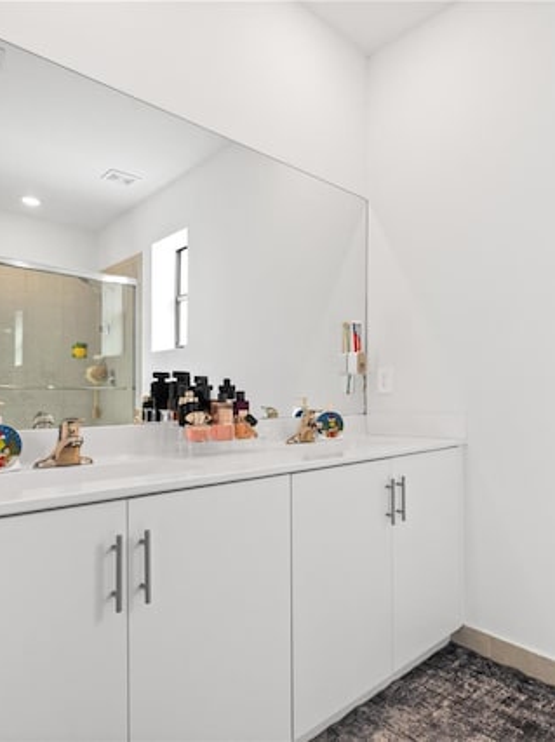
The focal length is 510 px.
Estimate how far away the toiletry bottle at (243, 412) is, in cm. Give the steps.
Edge pixels: (243, 390), (246, 439)
Actual size ≈ 16.7 cm
Size in pixels = √((246 - 243)² + (439 - 390)²) = 49 px
Distance = focal length · actual size / size in pixels = 510 · 16.7 / 49 = 173.8 cm
